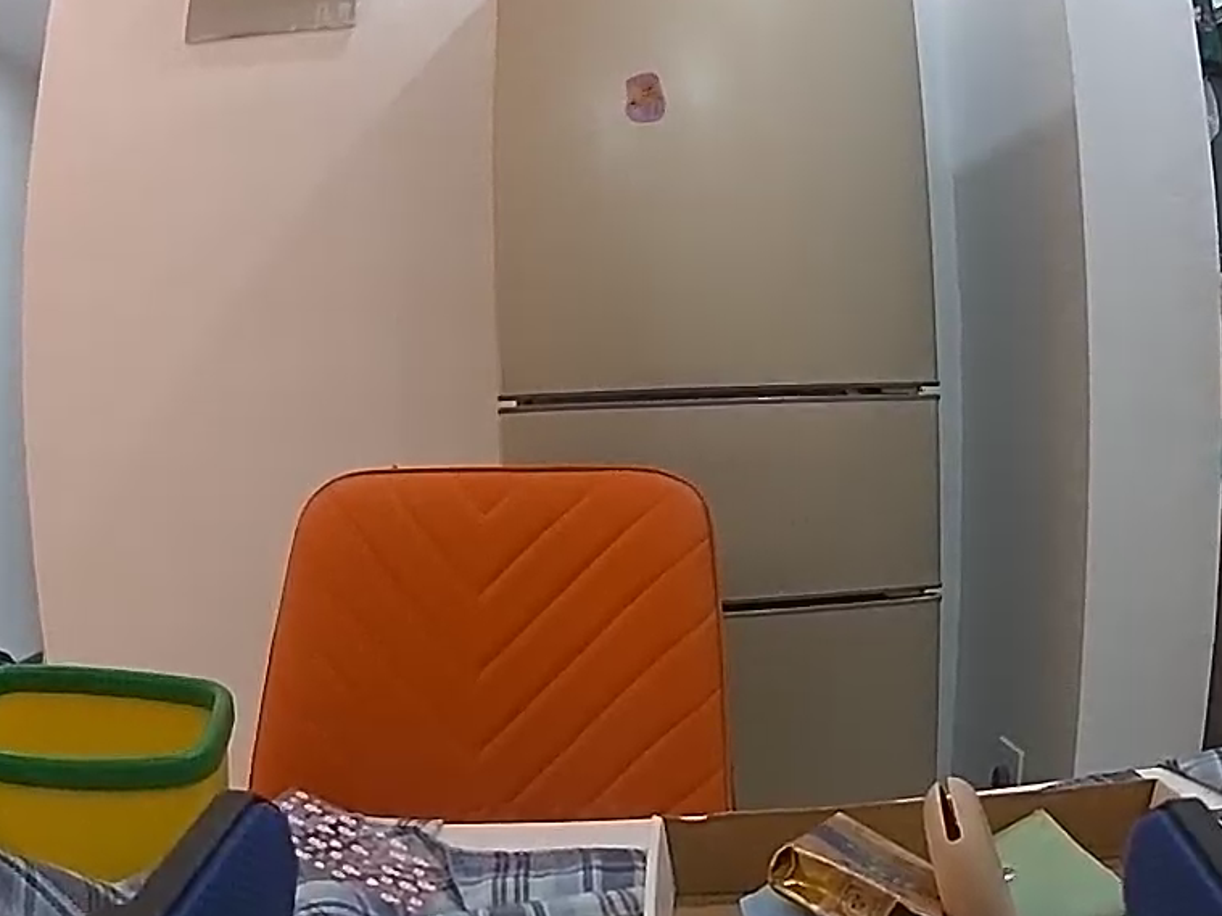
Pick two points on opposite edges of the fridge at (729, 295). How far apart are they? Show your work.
Physical size: about 50.9 cm
Edges: (498, 303), (932, 288)
Apparent size = sqrt((932 - 498)^2 + (303 - 288)^2) = 434 px
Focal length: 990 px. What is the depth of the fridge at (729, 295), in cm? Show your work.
Depth = focal length * physical size / apparent size = 990 * 50.9 / 434 = 116.1 cm
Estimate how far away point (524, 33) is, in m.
1.05
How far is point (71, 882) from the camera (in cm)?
23.5
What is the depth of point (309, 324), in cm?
152.8
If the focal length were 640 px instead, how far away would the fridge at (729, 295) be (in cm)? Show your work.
Depth = focal length * physical size / apparent size = 640 * 50.9 / 434 = 75.1 cm
